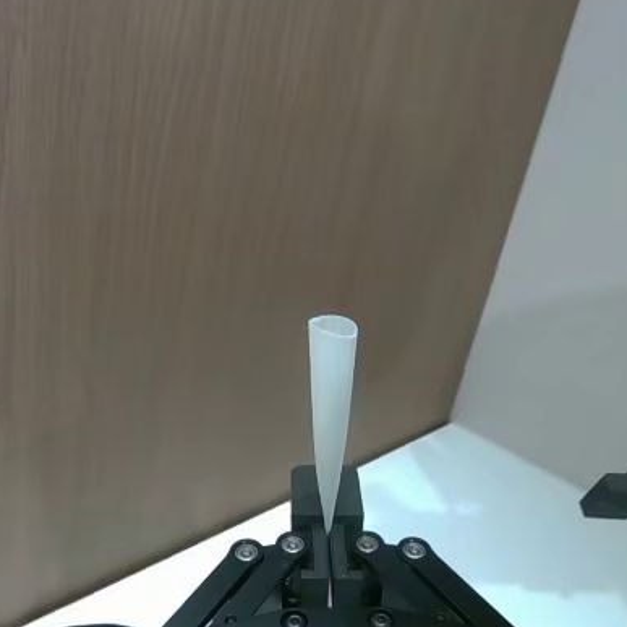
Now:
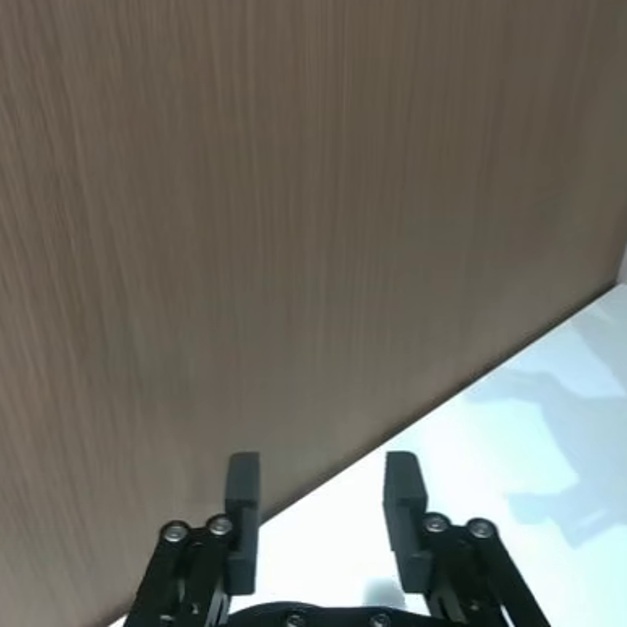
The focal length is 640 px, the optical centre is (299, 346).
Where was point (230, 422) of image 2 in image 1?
[86, 476]
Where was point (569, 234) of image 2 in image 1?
[410, 367]
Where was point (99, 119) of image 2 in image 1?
[27, 169]
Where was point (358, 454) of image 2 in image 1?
[203, 539]
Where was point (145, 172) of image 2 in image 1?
[55, 223]
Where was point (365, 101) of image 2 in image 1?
[250, 212]
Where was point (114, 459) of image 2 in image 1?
out of view
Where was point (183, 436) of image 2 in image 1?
[38, 481]
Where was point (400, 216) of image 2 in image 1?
[268, 316]
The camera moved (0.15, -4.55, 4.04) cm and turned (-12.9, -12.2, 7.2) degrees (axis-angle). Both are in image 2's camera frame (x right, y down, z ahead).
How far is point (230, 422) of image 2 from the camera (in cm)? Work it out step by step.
In image 1: (86, 476)
Lens distortion: small
Without the rotation = (86, 476) rotated by (12.9, 12.2, -7.2) degrees = (240, 343)
Disparity in y = 343 − 422 = -79 px
Pixels from centre = 343 − 346 = -3 px
Depth = (focal length × move down − pixels from centre × move ahead) ÷ disparity = (640 × (-4.55) − (-3) × 4.04) ÷ (-79) = (-2912 − (-12.12)) ÷ (-79) = -2899.88 ÷ (-79) = 36.7 cm
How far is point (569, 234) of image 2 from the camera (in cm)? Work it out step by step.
In image 1: (410, 367)
Lens distortion: small
Without the rotation = (410, 367) rotated by (12.9, 12.2, -7.2) degrees = (555, 193)
Disparity in y = 193 − 234 = -41 px
Pixels from centre = 193 − 346 = -153 px
Depth = (focal length × move down − pixels from centre × move ahead) ÷ disparity = (640 × (-4.55) − (-153) × 4.04) ÷ (-41) = (-2912 − (-618.12)) ÷ (-41) = -2293.88 ÷ (-41) = 55.9 cm
